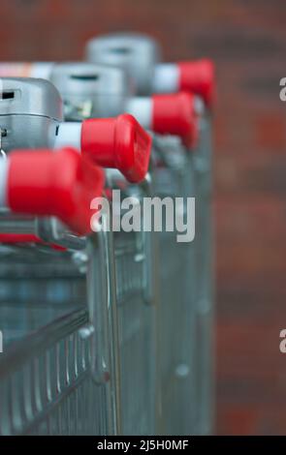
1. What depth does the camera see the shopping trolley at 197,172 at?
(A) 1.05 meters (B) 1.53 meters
(B) 1.53 meters
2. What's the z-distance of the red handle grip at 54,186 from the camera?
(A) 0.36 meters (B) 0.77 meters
(B) 0.77 meters
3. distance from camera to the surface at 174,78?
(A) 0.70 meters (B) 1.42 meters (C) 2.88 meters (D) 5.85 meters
(B) 1.42 meters
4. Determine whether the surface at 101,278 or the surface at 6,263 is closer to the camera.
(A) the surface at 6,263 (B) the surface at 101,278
(B) the surface at 101,278
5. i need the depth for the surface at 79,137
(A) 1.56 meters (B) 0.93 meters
(B) 0.93 meters
